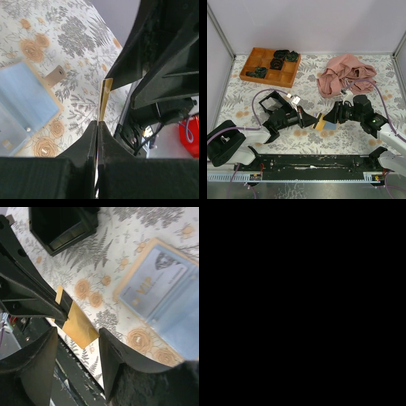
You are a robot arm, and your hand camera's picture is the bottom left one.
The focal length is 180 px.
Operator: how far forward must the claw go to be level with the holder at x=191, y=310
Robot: about 59mm
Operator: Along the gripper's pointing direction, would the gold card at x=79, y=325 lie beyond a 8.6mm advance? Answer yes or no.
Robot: yes
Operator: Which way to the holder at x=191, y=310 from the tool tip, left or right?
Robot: right
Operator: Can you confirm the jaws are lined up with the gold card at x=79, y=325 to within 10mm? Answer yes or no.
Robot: no
